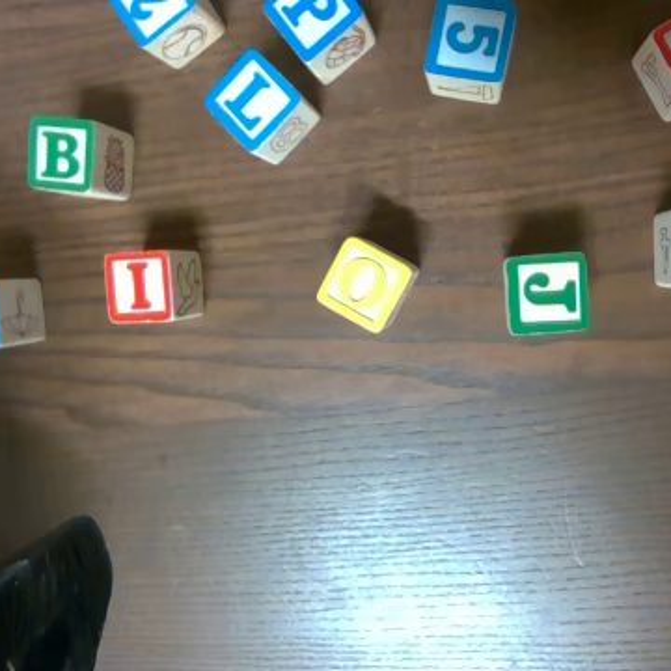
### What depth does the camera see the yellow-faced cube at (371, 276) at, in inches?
Roughly 9.4 inches from the viewpoint.

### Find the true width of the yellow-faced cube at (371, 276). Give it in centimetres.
3.0 centimetres wide.

